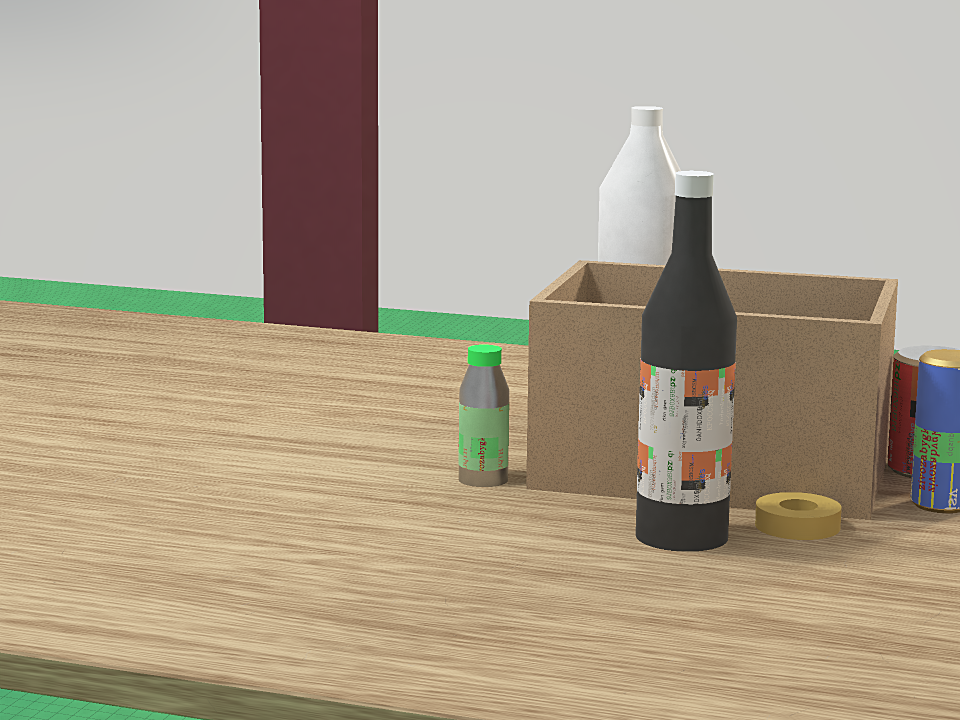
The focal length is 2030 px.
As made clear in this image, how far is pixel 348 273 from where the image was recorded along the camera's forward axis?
340.1 centimetres

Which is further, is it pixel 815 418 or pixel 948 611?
pixel 815 418

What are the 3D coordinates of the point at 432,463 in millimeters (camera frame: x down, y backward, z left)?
(95, -1872, 44)

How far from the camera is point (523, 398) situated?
210.6 centimetres

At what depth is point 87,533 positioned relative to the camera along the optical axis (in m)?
1.666

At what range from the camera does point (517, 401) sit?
209.4 centimetres

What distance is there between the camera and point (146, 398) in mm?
2091

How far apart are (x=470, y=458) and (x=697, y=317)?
29.8cm

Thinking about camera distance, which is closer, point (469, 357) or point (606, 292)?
point (469, 357)

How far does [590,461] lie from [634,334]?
122 millimetres

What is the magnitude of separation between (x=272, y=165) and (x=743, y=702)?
7.209 ft

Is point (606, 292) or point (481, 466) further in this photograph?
point (606, 292)

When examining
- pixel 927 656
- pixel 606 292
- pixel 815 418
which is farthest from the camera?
pixel 606 292

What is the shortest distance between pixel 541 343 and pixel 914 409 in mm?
347

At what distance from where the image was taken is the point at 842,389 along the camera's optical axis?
5.585 feet

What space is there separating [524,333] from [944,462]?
4770mm

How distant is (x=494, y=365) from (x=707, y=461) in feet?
0.813

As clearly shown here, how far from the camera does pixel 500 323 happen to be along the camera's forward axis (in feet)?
21.742

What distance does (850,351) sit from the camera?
1693 millimetres

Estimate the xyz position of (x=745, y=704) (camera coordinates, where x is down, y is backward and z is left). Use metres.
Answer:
(0.227, -1.337, -0.175)

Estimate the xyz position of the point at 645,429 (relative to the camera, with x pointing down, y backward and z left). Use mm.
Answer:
(56, -1634, -133)

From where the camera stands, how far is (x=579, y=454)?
177.7 centimetres

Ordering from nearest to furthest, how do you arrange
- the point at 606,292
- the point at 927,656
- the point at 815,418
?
the point at 927,656
the point at 815,418
the point at 606,292
